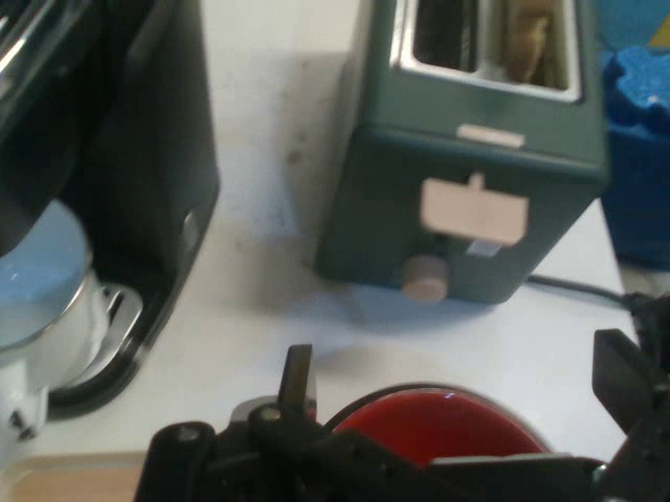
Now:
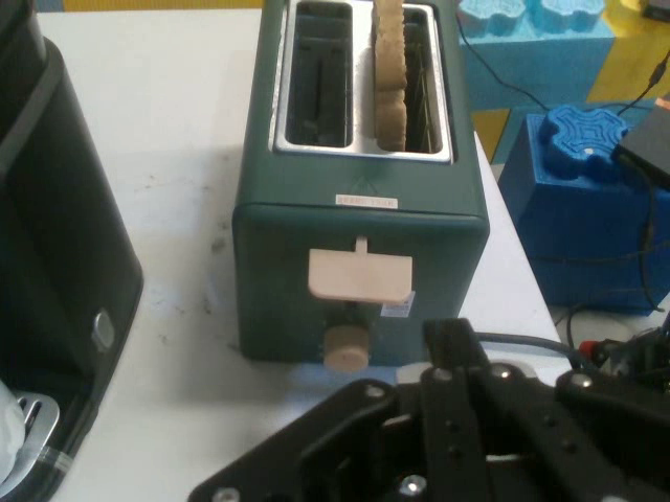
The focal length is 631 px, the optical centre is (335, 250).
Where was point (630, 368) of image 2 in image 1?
[658, 325]
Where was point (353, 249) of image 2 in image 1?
[468, 183]
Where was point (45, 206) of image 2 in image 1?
[163, 100]
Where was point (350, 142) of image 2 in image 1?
[475, 67]
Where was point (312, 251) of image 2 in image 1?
[427, 180]
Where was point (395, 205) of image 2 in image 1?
[519, 143]
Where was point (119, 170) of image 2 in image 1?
hidden
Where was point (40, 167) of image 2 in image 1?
[164, 58]
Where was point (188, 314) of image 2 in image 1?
[263, 223]
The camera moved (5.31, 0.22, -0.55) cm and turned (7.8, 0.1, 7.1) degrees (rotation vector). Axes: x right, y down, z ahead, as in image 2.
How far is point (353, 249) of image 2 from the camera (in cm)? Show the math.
Match in image 1: (468, 183)
Lens distortion: small
Without the rotation = (468, 183) rotated by (-7.8, -0.1, -7.1) degrees = (462, 253)
Shift in x = 462 - 353 = 109 px
Pixels from centre = 462 - 335 = 127 px
Depth = (focal length × move right - pixels from centre × move ahead) / shift = (631 × 5.31 - 127 × (-0.55)) / 109 = (3350.61 - (-69.85)) / 109 = 3420.46 / 109 = 31.4 cm
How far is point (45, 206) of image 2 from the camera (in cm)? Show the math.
Match in image 1: (163, 100)
Lens distortion: small
Without the rotation = (163, 100) rotated by (-7.8, -0.1, -7.1) degrees = (154, 210)
Shift in x = 154 - 45 = 109 px
Pixels from centre = 154 - 335 = -181 px
Depth = (focal length × move right - pixels from centre × move ahead) / shift = (631 × 5.31 - (-181) × (-0.55)) / 109 = (3350.61 - 99.55) / 109 = 3251.06 / 109 = 29.8 cm
